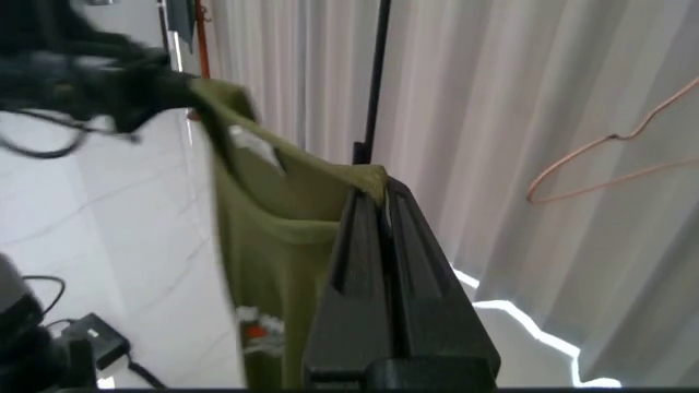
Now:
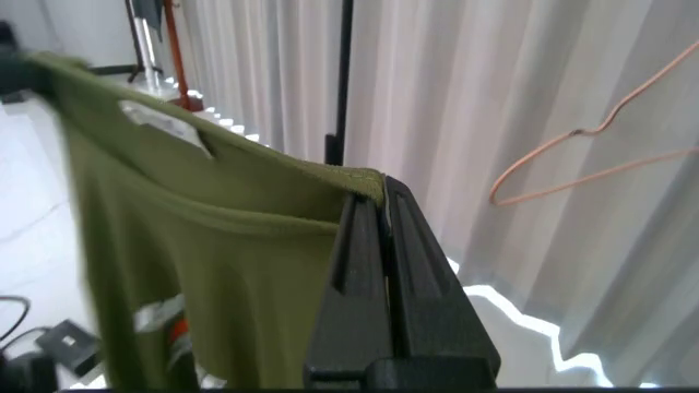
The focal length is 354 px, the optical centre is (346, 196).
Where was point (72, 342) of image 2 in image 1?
[96, 334]
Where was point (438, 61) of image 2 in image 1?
[463, 76]
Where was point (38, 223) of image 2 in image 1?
[69, 220]
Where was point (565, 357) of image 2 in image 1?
[583, 378]
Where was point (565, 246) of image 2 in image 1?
[588, 262]
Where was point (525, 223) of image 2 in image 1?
[547, 238]
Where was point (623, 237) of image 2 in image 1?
[649, 255]
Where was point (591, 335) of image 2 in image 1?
[612, 357]
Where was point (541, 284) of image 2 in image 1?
[562, 301]
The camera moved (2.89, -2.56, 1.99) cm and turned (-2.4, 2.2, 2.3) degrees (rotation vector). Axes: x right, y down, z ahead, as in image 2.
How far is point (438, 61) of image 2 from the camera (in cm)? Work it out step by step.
In image 1: (463, 76)
Lens distortion: small
Without the rotation = (463, 76) rotated by (2.4, -2.2, -2.3) degrees = (445, 56)
Parallax in x = 445 - 438 = 7 px, too small to triangulate
Estimated depth ≈ 128.2 cm
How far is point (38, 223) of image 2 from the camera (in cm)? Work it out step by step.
In image 1: (69, 220)
Lens distortion: small
Without the rotation = (69, 220) rotated by (2.4, -2.2, -2.3) degrees = (48, 217)
Parallax in x = 48 - 38 = 10 px
Pixels from centre = 48 - 346 = -298 px
Depth = (focal length × move right - pixels from centre × move ahead) / parallax = (354 × 2.89 - (-298) × 1.99) / 10 = (1023.06 - (-593.02)) / 10 = 1616.08 / 10 = 161.6 cm
